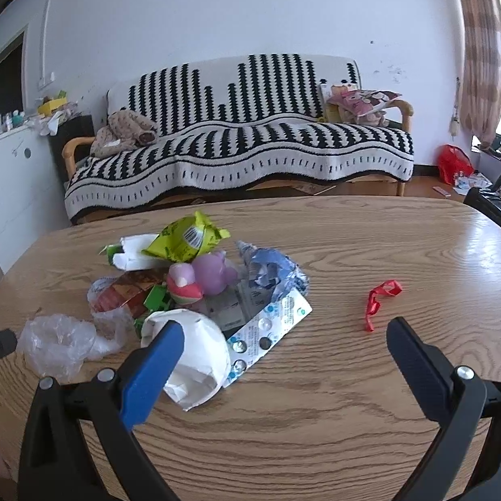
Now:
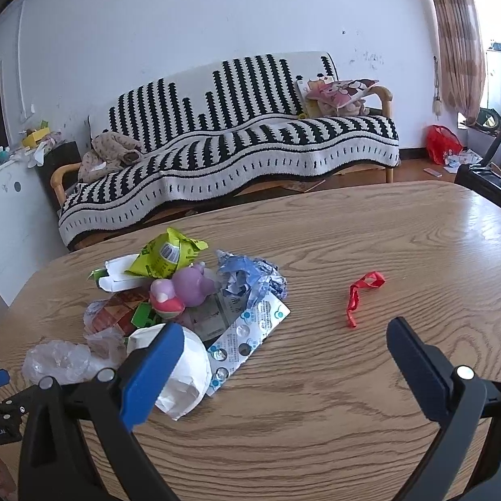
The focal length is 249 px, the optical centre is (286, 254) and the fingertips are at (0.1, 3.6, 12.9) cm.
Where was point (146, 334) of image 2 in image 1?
[163, 318]
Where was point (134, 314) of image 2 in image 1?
[147, 296]
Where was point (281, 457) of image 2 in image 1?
[293, 454]
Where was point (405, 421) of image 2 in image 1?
[416, 424]
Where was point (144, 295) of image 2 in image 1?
[157, 277]
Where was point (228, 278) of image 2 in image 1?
[258, 269]
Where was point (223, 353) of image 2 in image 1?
[243, 345]
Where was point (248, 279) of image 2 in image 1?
[279, 272]
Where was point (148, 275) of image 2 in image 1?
[166, 257]
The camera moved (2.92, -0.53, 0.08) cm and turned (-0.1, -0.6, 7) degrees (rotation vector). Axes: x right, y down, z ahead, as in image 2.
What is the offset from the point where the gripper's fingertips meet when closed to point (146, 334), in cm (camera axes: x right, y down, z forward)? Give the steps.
Same point in image 1: (163, 318)
Lens distortion: too large to triangulate
Estimated depth ≈ 16.8 cm
Right of the camera ≈ -11.1 cm
Down from the camera ≈ 6.4 cm
From the fingertips = (right, down, depth) - fingertips = (-11.1, 6.4, 16.8) - (0.1, 3.6, 12.9) = (-11.2, 2.8, 3.9) cm
Is that point where the fingertips would close? no
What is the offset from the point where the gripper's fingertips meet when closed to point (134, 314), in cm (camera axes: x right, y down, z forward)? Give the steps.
Same point in image 1: (147, 296)
Lens distortion: too large to triangulate
Estimated depth ≈ 25.2 cm
Right of the camera ≈ -18.3 cm
Down from the camera ≈ 7.3 cm
From the fingertips = (right, down, depth) - fingertips = (-18.3, 7.3, 25.2) - (0.1, 3.6, 12.9) = (-18.4, 3.7, 12.3) cm
Is that point where the fingertips would close? no
